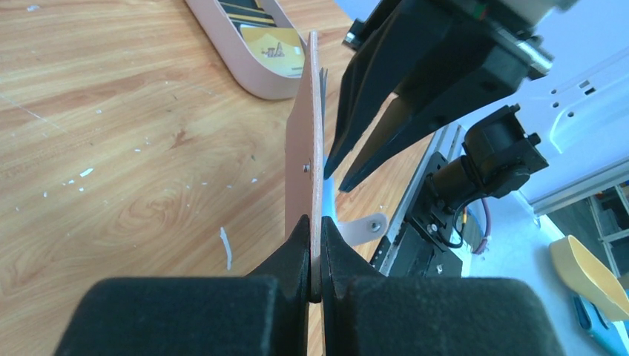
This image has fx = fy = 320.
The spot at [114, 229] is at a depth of 8.1 in.
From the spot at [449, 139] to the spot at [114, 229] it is 23.1 in.
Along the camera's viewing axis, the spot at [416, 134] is 7.0 in out.
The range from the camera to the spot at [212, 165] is 10.8 in.
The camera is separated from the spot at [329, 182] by 8.9 in.
